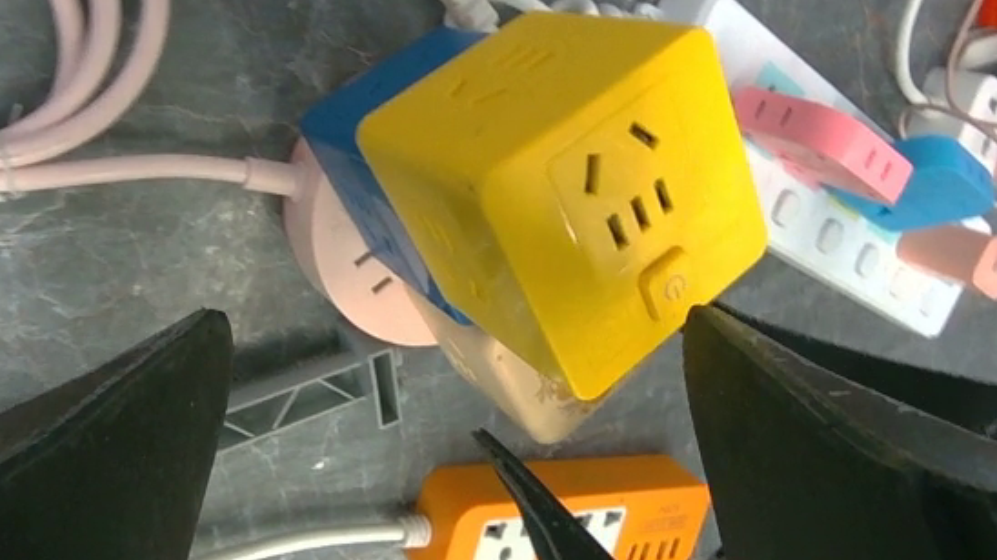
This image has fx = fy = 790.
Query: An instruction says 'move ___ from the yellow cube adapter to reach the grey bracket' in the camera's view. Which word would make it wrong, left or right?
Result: right
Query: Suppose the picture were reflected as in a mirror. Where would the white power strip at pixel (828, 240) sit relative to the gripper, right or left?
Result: left
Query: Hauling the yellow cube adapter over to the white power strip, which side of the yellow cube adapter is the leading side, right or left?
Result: right
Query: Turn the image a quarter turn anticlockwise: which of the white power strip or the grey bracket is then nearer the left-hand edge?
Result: the white power strip
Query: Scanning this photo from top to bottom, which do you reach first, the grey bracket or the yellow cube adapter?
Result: the yellow cube adapter
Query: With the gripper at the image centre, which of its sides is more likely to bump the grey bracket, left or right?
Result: left
